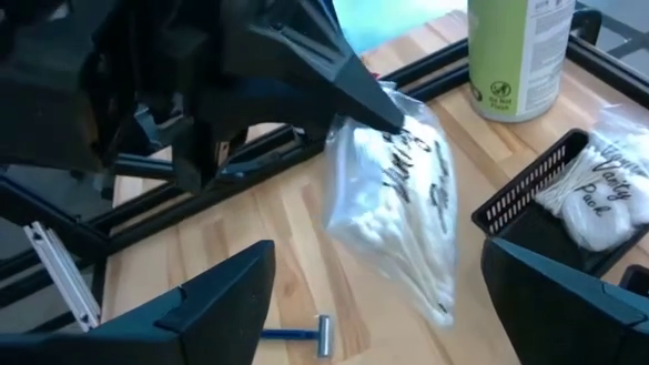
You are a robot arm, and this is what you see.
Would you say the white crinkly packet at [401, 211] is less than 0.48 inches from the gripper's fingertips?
no
